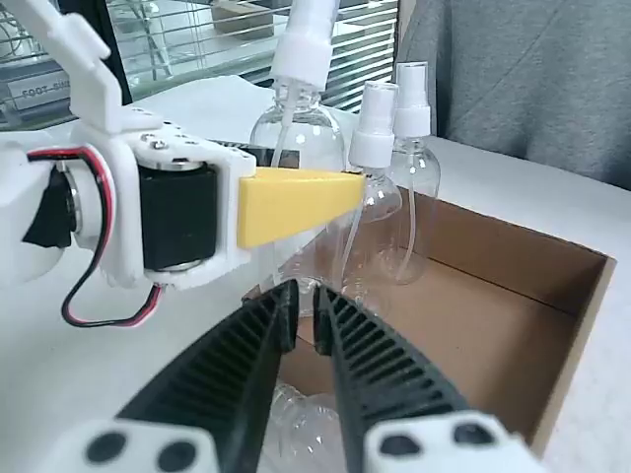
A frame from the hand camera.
The point at x=118, y=265 lies at roughly 13.9 cm from the camera.
The camera sees the point at x=214, y=183 at a depth of 14.9 cm.
The point at x=206, y=268 is at a depth of 15.2 cm.
Taking depth into account, the point at x=206, y=268 and the point at x=118, y=265 are 2.7 cm apart.
The point at x=224, y=135 has a depth from the camera of 56.2 cm.
The depth of the point at x=590, y=62 is 41.9 cm.
